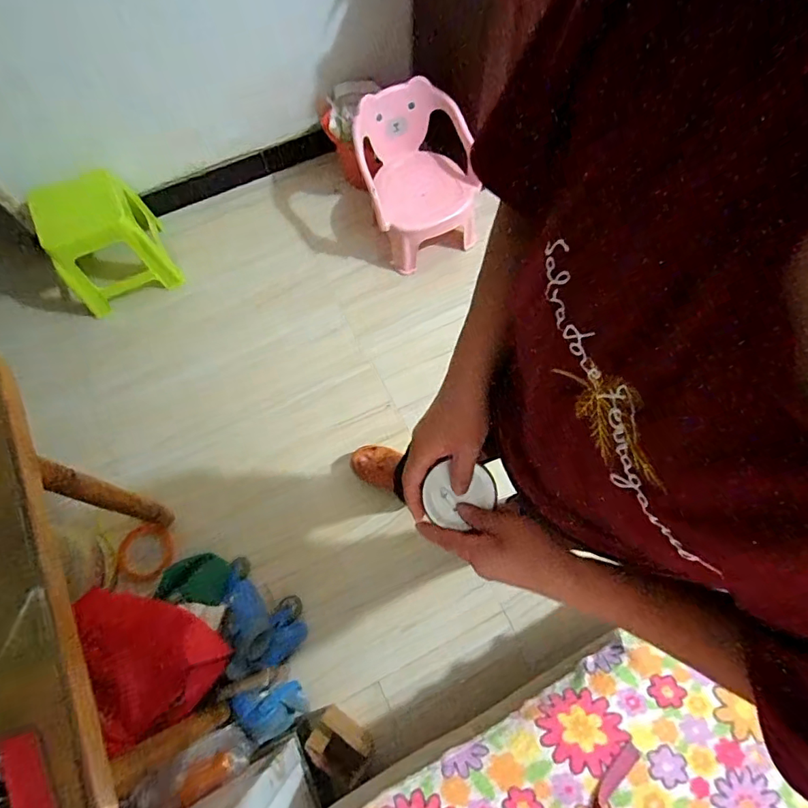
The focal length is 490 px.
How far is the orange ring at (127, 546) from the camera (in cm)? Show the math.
Endpoints: (146, 523), (146, 583)
True size ≈ 15.4 cm
Apparent size = 583 − 523 = 60 px
Depth = focal length × true size / apparent size = 490 × 15.4 / 60 = 125.8 cm
